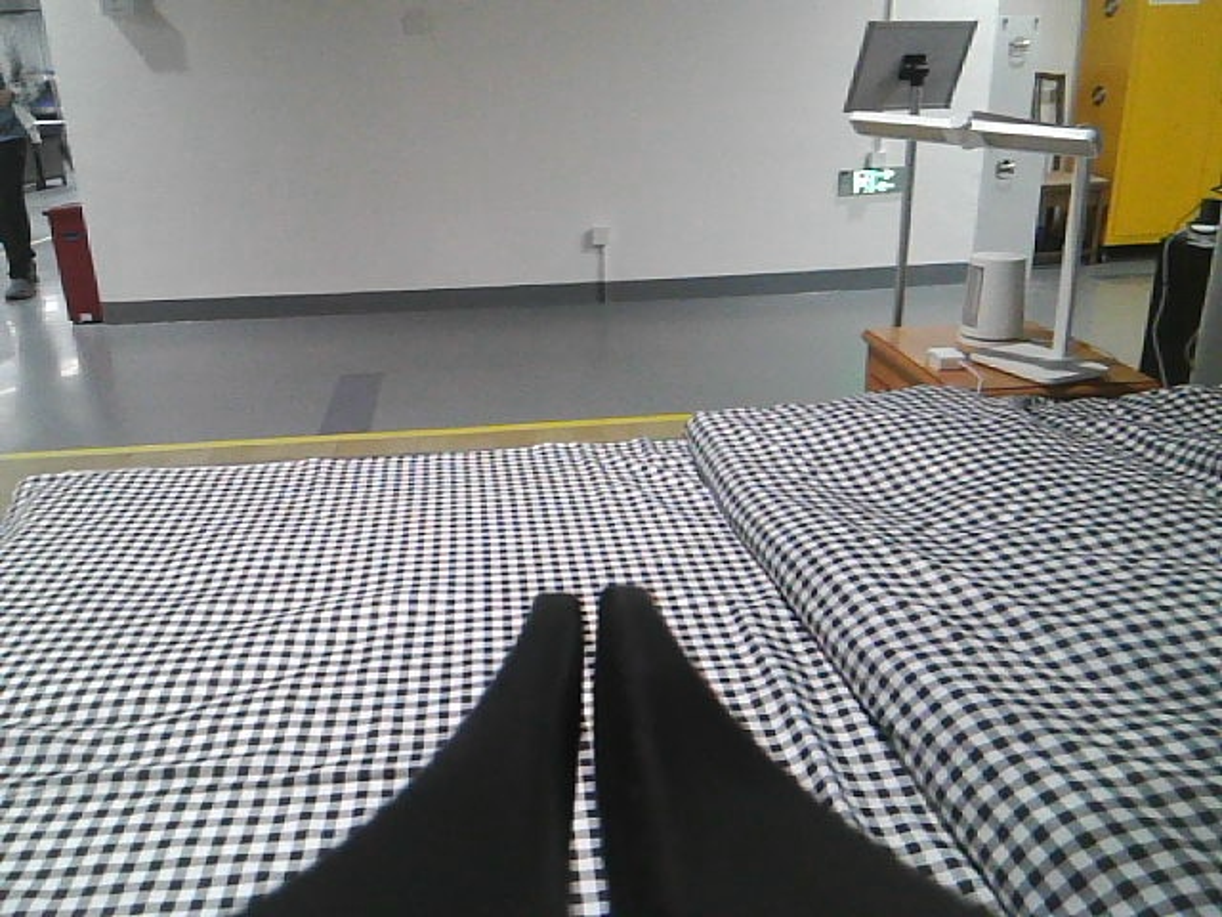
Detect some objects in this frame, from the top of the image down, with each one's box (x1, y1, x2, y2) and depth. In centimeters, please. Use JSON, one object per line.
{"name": "gray monitor", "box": [844, 21, 978, 113], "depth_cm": 219.4}
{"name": "white metal stand", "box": [974, 157, 1107, 384], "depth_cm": 181.0}
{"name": "white cylindrical container", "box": [960, 252, 1027, 342], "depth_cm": 195.7}

